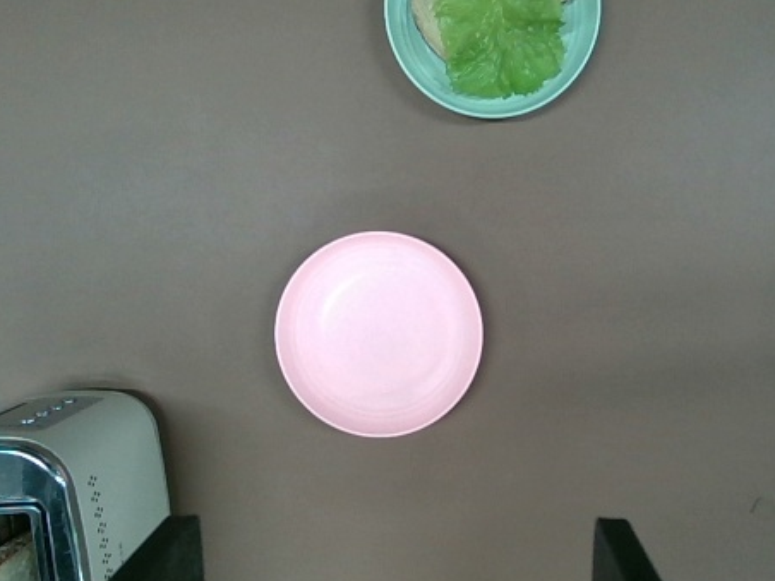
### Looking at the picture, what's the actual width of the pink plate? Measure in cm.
20.1 centimeters

